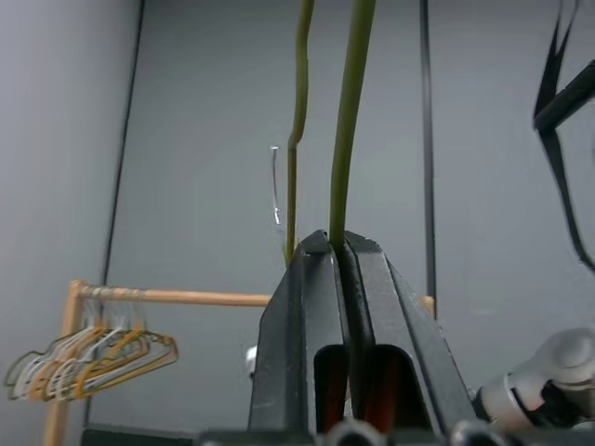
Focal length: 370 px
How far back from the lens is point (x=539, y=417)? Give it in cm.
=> About 32.9 centimetres.
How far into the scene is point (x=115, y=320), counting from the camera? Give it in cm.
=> 73.9 centimetres from the camera.
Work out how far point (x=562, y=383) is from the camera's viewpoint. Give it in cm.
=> I'd say 31.3 centimetres.
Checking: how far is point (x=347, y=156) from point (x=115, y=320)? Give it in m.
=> 0.788 metres
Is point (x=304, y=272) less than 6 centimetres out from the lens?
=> nope
